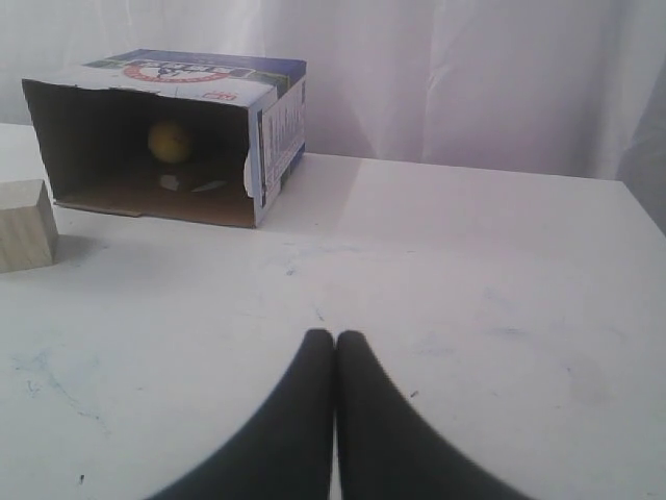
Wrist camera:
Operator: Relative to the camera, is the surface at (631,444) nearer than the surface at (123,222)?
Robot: yep
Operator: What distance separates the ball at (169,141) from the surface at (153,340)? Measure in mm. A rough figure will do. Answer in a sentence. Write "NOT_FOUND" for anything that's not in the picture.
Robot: The real-world distance between the ball at (169,141) and the surface at (153,340) is approximately 353 millimeters.
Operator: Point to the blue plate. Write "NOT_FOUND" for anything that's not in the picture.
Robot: NOT_FOUND
